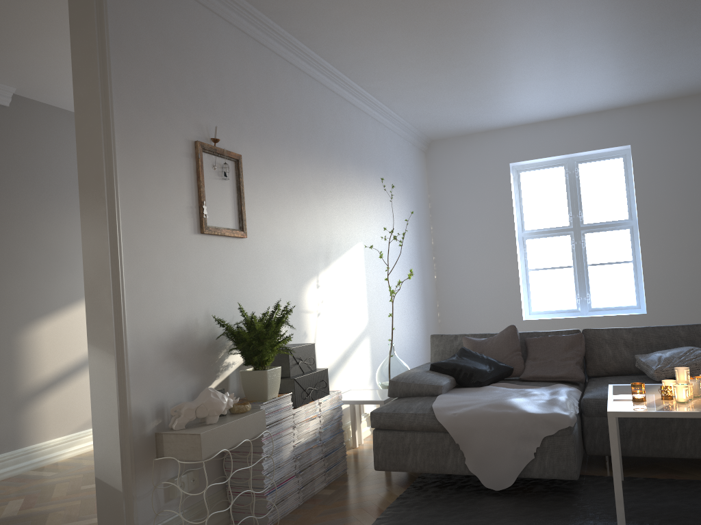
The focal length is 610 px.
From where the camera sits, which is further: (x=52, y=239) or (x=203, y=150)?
(x=52, y=239)

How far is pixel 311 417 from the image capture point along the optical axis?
337cm

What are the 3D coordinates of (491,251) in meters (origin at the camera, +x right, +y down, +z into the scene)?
(1.55, -0.22, 6.68)

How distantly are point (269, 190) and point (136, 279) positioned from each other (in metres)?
1.28

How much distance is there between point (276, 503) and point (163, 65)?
2.18m

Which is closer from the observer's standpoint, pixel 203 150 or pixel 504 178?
pixel 203 150

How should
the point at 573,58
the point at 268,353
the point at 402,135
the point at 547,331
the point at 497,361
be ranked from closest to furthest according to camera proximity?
the point at 268,353, the point at 497,361, the point at 547,331, the point at 573,58, the point at 402,135

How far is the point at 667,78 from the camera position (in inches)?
210

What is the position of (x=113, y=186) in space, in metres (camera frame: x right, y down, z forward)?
(-0.98, -0.36, 2.51)

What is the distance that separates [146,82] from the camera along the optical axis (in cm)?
276

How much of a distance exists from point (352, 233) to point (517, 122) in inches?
106

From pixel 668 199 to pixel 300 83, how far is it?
396 centimetres

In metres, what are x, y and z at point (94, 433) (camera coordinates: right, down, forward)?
(-1.05, 0.66, 2.49)

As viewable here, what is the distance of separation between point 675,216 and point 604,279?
0.93m

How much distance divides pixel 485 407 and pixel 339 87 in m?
2.75

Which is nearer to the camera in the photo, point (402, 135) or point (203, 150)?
point (203, 150)

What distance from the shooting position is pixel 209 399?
8.47 feet

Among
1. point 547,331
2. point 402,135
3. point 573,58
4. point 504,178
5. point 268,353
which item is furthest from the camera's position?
point 504,178

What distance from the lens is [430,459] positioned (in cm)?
326

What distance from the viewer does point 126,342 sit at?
2495mm

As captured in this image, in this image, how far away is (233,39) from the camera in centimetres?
346

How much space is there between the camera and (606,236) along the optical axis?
645 centimetres

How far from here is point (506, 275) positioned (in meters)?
6.61
